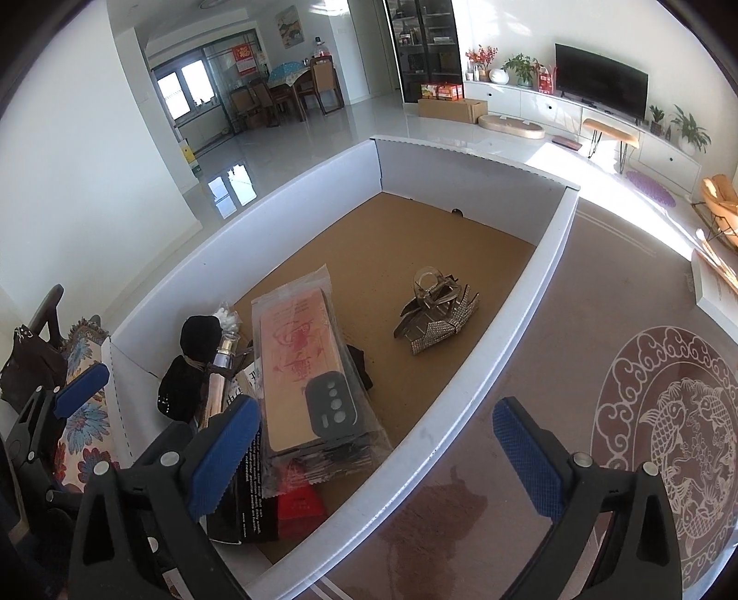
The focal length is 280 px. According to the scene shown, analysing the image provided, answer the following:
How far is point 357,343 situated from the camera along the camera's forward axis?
27.1cm

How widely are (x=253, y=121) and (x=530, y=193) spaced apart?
16.625ft

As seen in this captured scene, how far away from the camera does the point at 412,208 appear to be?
1.262 ft

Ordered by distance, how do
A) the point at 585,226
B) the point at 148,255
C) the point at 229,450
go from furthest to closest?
the point at 148,255 → the point at 585,226 → the point at 229,450

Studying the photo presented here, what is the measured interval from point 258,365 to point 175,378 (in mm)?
86

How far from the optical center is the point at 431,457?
0.115 metres

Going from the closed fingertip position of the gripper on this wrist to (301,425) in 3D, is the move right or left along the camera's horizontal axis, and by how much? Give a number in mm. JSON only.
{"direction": "left", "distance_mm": 49}

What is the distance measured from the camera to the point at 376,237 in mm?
359

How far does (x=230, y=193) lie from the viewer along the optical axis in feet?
6.863

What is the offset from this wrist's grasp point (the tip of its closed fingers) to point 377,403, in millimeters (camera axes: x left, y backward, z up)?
(-3, -102, -36)

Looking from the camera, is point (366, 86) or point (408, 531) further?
point (366, 86)

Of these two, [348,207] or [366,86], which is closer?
[348,207]

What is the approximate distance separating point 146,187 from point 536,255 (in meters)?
1.988

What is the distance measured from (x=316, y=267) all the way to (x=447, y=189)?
0.202 meters

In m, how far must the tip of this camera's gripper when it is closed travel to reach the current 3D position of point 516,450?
0.069

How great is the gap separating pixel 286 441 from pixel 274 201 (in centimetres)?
26.1

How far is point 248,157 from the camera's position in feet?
8.995

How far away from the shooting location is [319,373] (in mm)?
203

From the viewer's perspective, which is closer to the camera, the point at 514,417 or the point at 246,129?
the point at 514,417

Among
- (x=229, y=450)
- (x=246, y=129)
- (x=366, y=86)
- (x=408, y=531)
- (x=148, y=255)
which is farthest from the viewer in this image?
(x=246, y=129)

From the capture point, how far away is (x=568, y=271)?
28.2cm

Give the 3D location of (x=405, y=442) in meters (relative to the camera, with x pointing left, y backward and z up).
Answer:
(-0.014, -0.118, -0.057)

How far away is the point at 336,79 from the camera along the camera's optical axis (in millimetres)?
3057

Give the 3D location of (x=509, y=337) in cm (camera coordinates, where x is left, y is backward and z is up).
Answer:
(-7.4, -14.1, -1.1)

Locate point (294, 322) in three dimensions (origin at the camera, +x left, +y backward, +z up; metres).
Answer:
(0.069, -0.245, -0.005)

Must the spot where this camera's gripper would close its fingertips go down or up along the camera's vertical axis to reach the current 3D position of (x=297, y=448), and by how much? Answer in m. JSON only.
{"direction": "down", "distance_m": 0.049}

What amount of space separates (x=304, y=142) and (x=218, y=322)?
3.009m
